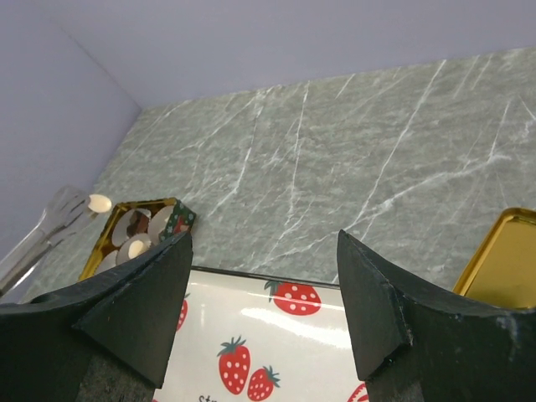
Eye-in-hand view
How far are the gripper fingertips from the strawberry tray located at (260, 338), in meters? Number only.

0.303

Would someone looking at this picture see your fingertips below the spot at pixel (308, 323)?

no

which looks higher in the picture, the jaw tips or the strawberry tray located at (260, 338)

the jaw tips

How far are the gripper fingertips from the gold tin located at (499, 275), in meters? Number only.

0.298

